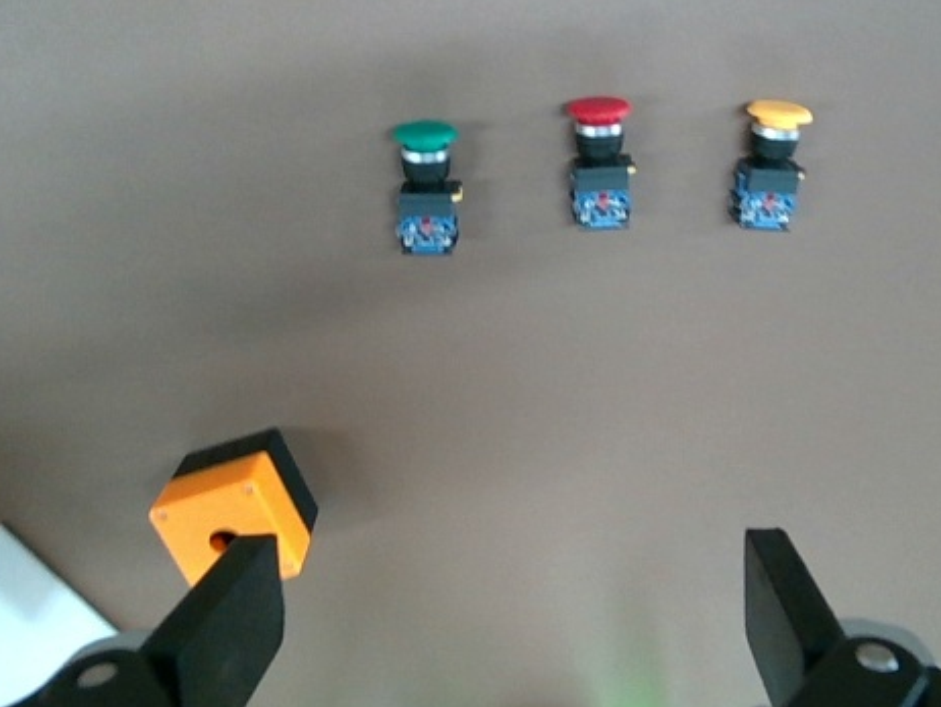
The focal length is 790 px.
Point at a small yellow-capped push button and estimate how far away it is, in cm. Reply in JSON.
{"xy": [775, 113], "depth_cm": 48.2}
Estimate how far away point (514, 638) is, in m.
0.64
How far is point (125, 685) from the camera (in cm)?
10.4
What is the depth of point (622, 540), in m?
0.61
